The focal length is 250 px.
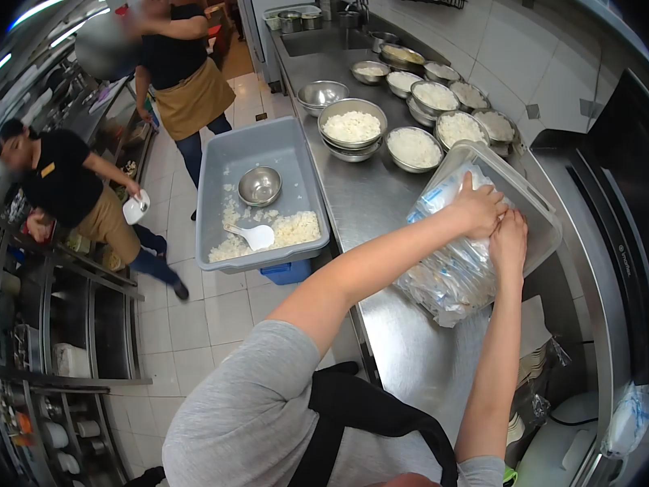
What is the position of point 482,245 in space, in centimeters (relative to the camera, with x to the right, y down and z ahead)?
(24.6, 0.1, 33.4)

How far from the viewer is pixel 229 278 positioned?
4.654 ft

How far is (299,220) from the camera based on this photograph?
80.7 centimetres

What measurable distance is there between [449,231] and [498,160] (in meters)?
0.128

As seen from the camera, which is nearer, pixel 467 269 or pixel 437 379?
pixel 467 269

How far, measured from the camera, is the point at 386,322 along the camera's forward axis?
1.687 feet

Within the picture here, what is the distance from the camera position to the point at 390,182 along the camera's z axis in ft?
2.173

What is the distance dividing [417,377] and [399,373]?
45 mm

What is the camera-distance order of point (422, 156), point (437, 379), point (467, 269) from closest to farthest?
point (467, 269), point (437, 379), point (422, 156)

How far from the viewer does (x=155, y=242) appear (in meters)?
1.413

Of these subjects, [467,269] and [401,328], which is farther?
[401,328]

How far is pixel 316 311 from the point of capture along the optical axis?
270mm

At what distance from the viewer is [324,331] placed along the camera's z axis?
258 millimetres

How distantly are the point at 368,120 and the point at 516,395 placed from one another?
2.758ft

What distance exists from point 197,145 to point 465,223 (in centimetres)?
145.7

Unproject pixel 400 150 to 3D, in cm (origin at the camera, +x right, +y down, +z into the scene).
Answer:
(21.1, -26.0, 63.8)

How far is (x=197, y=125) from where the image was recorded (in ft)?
3.878

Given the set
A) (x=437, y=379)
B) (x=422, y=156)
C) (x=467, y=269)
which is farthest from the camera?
(x=422, y=156)

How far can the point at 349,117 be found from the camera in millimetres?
611

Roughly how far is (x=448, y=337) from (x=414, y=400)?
162mm

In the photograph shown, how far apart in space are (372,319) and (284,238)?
38.4cm

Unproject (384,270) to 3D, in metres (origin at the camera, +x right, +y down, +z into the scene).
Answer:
(0.076, 0.034, 0.306)
